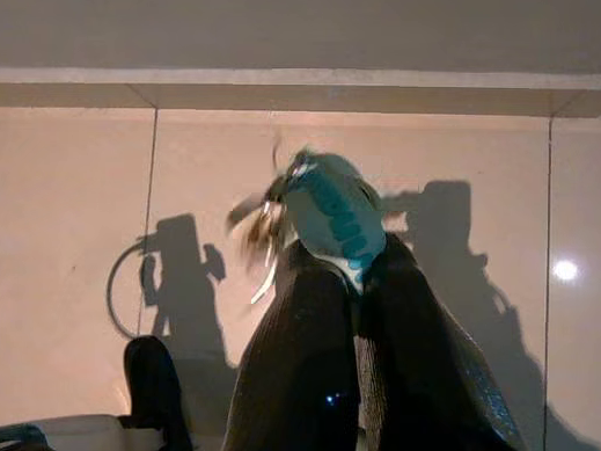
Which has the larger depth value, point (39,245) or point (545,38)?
point (39,245)

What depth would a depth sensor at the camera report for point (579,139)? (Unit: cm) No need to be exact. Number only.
61

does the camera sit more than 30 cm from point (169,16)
yes

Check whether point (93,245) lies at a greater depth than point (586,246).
yes

